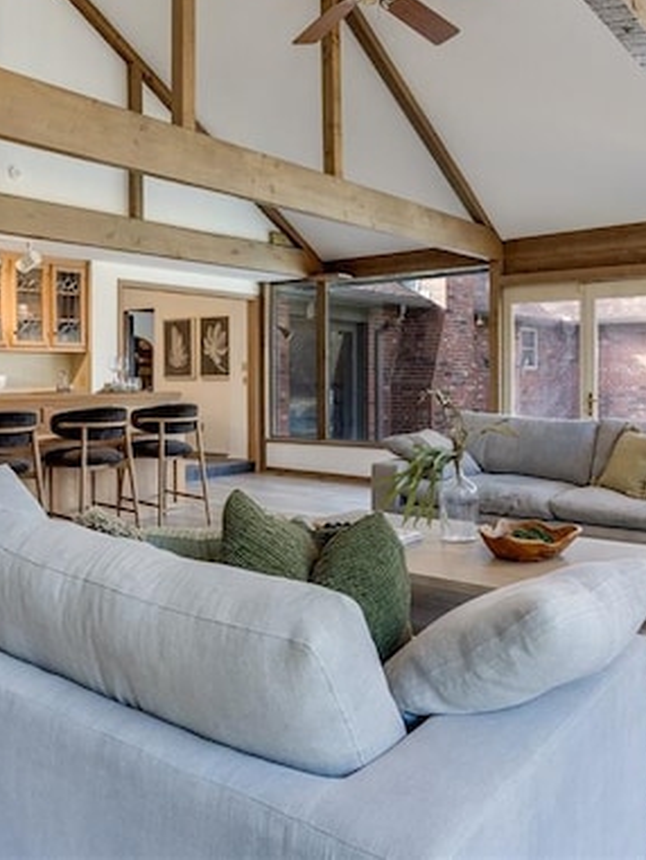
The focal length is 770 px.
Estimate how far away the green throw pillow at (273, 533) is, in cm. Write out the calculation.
Endpoints: (221, 524), (318, 548)
Physical size: about 20.8 cm
Apparent size = sqrt((318 - 221)^2 + (548 - 524)^2) = 100 px
Distance from the camera = focal length * physical size / apparent size = 770 * 20.8 / 100 = 160.2 cm
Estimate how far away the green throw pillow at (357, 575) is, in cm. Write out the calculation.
Endpoints: (324, 536), (411, 635)
Physical size: about 26.2 cm
Apparent size = sqrt((411 - 324)^2 + (635 - 536)^2) = 132 px
Distance from the camera = focal length * physical size / apparent size = 770 * 26.2 / 132 = 152.8 cm
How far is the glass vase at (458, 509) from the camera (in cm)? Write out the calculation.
Endpoints: (458, 468), (458, 543)
Physical size: about 31.9 cm
Apparent size = 543 - 468 = 75 px
Distance from the camera = focal length * physical size / apparent size = 770 * 31.9 / 75 = 327.5 cm
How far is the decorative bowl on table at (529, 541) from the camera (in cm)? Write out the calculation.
Endpoints: (478, 533), (580, 533)
Physical size: about 38.8 cm
Apparent size = 580 - 478 = 102 px
Distance from the camera = focal length * physical size / apparent size = 770 * 38.8 / 102 = 292.9 cm
